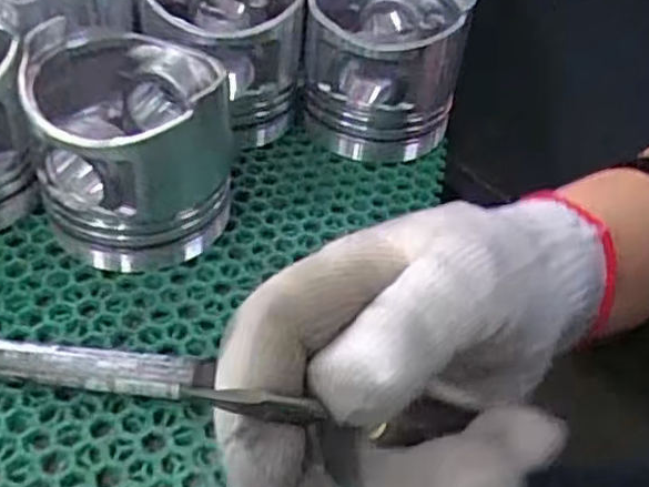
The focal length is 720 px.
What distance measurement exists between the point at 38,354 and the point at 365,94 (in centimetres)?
21.5

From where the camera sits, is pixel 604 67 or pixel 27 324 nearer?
pixel 27 324

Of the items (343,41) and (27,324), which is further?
(343,41)

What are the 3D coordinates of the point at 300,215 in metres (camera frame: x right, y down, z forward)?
(-0.013, -0.015, 0.380)

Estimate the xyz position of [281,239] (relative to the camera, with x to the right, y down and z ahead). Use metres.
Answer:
(-0.022, -0.002, 0.366)

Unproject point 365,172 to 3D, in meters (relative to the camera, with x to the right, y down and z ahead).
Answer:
(0.023, -0.040, 0.411)

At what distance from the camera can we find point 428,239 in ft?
0.665

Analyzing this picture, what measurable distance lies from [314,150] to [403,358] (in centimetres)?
24.8

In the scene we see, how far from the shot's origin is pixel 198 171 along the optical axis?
1.172 feet

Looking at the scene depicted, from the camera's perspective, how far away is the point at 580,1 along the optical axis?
2.880 feet

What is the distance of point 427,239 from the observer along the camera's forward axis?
0.203 metres

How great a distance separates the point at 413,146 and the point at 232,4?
0.452 ft

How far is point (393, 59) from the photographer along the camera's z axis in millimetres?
371

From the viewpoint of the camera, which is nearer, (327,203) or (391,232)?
(391,232)

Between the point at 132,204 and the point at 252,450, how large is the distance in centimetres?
17.9

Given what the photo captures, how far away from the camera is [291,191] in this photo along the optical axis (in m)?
0.393

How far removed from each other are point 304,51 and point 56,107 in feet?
0.431

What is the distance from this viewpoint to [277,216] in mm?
378

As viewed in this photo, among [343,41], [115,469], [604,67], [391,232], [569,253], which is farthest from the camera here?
[604,67]

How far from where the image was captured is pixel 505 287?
200mm

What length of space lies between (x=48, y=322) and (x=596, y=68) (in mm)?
873

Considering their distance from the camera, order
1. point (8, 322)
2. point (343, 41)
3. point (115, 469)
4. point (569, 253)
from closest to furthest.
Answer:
point (569, 253) → point (115, 469) → point (8, 322) → point (343, 41)

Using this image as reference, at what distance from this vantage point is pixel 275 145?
418mm
